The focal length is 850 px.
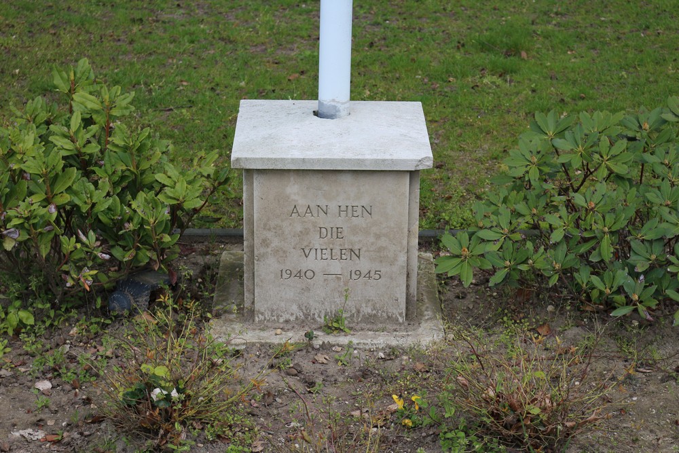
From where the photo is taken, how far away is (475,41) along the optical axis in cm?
820

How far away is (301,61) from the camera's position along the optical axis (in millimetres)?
7891

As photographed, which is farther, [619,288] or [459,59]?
[459,59]

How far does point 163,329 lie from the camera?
14.0ft

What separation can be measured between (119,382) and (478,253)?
174cm

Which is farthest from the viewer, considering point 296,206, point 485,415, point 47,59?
point 47,59

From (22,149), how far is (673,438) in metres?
3.13

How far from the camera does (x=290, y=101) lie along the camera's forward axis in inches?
185

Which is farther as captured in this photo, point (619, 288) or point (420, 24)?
point (420, 24)

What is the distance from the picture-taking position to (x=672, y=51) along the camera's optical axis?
7.97 metres

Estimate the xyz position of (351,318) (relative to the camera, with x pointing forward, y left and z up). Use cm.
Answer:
(421, -6, -46)

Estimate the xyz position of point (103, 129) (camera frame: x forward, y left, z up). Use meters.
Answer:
(4.31, 1.20, 0.49)

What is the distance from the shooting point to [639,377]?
3.91 meters

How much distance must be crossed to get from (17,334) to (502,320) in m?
2.44

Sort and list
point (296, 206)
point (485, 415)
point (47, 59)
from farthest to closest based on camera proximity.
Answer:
point (47, 59), point (296, 206), point (485, 415)

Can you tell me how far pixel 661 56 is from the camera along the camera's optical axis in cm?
787

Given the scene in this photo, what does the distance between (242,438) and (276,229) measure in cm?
102

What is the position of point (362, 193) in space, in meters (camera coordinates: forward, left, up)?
(3.96, -0.11, 0.16)

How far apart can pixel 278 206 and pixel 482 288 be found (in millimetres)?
1387

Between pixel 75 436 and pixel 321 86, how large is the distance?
2.01 m

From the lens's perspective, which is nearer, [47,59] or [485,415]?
[485,415]

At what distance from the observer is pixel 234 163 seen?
12.5 feet

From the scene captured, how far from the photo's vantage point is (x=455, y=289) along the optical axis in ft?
15.5
